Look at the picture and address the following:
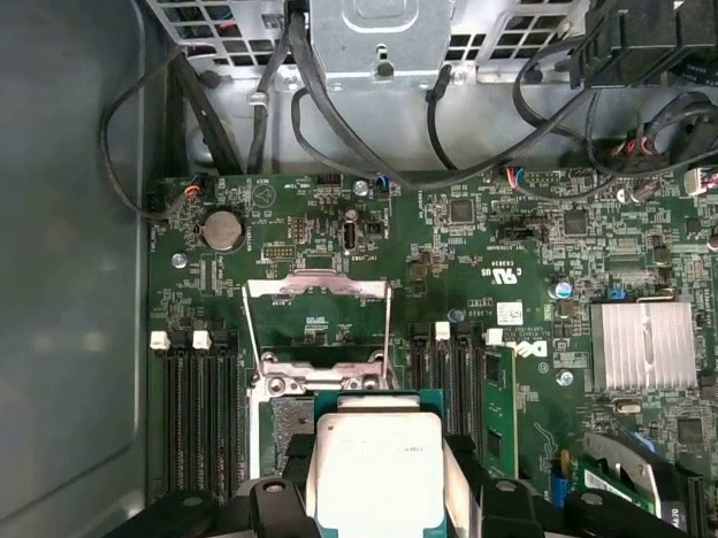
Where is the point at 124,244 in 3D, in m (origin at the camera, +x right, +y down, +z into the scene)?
(-0.112, -0.012, 0.216)

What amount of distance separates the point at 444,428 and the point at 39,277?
0.151 metres

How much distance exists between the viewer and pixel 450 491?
0.142 metres

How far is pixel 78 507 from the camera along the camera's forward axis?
0.574ft

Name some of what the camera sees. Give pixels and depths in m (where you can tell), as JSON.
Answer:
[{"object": "finned silver heat sink", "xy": [643, 346], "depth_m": 0.220}, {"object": "cpu cover", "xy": [338, 284]}]

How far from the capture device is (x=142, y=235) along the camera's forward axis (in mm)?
230

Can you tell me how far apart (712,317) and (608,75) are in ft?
0.452

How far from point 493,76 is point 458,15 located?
0.183 feet

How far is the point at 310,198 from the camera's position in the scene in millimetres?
237

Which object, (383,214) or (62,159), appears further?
(383,214)

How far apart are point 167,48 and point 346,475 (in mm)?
221

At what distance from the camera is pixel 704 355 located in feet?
0.752

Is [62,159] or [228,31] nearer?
[62,159]

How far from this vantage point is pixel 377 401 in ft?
0.527

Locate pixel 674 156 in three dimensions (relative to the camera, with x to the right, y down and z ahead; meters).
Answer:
(0.166, -0.059, 0.240)

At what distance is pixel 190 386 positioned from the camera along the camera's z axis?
0.226 meters

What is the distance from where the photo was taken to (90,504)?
0.183m

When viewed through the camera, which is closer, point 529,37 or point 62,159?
point 62,159
